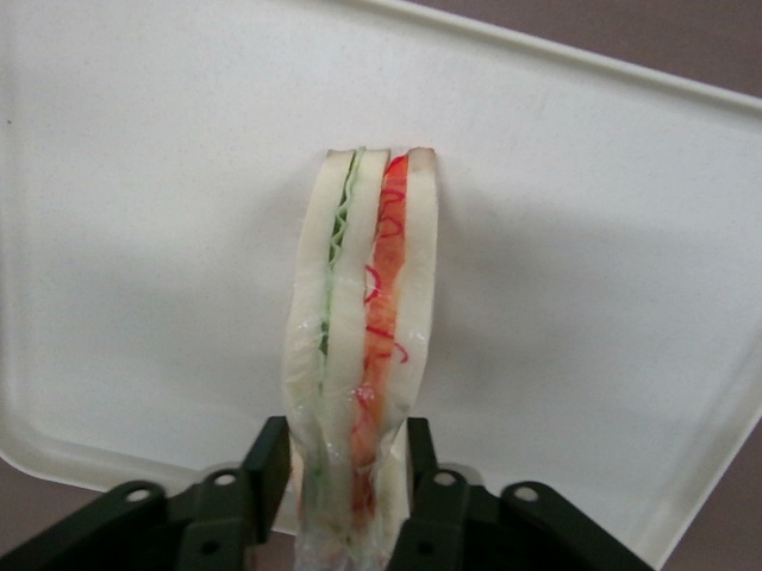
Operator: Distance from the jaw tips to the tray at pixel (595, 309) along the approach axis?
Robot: The tray at pixel (595, 309) is 5.7 cm ahead.
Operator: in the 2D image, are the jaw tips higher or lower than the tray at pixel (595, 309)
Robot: In the 2D image, the jaw tips appear lower than the tray at pixel (595, 309).
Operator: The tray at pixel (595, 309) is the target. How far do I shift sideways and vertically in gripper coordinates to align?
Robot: The gripper should go 11.1 cm right and 3.5 cm up.
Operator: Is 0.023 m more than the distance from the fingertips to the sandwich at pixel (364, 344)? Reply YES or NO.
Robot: NO
